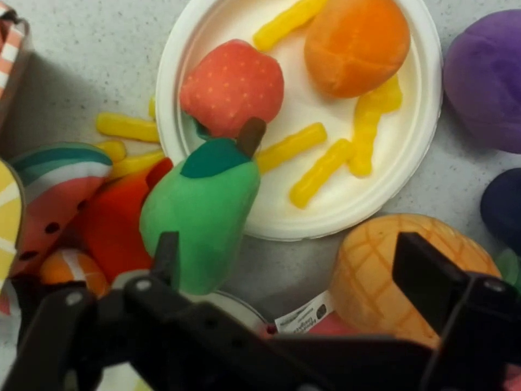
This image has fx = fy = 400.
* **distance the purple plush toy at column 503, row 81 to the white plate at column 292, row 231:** 14 centimeters
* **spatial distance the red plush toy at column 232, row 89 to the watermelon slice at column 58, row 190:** 10 centimeters
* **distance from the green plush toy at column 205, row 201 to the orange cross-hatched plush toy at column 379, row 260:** 11 centimeters
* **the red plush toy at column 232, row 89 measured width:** 5 centimeters
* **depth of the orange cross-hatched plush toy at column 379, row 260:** 23 centimeters
